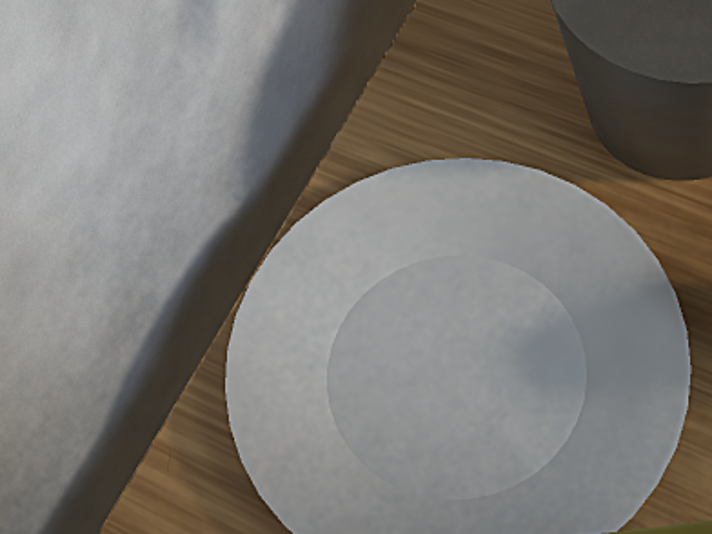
Tell me how far into the scene pixel [260, 204] sits, measured from the camera. Report lengths in inches.
Looks like 30.3in.
From this vantage point, how far off is the plate at [456, 375] in inches?
Maybe 25.7in.
Camera distance of pixel [602, 529] in inches?
Its depth is about 23.5in.
